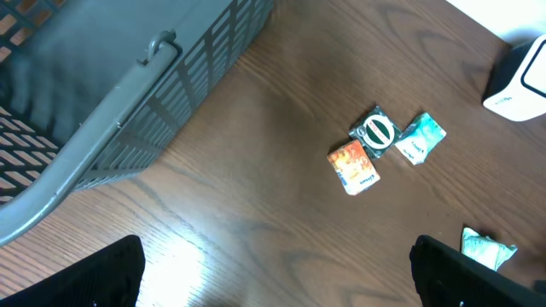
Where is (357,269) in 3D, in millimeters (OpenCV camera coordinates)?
(133, 186, 443)

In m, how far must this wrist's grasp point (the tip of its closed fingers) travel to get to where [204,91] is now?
0.318

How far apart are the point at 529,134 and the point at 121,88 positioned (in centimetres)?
67.8

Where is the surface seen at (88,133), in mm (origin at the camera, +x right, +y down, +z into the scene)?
(-115, -13, 169)

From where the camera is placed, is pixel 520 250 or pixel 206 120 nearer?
pixel 206 120

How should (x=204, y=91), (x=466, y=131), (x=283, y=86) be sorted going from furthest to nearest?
(x=466, y=131)
(x=283, y=86)
(x=204, y=91)

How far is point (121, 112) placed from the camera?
0.574ft

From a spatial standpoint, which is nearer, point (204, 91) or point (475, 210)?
point (204, 91)

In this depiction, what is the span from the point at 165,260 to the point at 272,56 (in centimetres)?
35.9

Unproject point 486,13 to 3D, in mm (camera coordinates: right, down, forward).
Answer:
(396, -264, 513)

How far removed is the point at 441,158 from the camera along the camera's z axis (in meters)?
0.489

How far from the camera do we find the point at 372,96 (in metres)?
0.482

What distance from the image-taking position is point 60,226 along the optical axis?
0.385 m

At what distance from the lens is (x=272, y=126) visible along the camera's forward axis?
0.449 metres

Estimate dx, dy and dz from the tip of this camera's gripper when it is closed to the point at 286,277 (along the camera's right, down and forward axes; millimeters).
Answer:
(18, 157, 330)

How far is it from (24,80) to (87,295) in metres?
0.475

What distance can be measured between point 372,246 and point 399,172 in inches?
5.26

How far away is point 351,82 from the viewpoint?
0.480 meters

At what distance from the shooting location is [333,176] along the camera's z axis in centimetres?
45.4

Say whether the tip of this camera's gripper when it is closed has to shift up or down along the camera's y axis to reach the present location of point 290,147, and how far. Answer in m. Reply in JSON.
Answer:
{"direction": "up", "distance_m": 0.043}

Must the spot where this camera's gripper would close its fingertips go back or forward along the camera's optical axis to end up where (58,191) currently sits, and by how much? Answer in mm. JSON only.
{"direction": "forward", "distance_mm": 65}

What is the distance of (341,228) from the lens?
44.7 cm

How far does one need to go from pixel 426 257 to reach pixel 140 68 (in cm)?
18.8

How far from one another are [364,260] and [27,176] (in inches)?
18.26

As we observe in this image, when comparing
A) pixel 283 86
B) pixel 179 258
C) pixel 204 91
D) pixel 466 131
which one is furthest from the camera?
pixel 466 131

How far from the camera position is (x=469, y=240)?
47.0 centimetres

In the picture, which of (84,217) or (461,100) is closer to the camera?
(84,217)
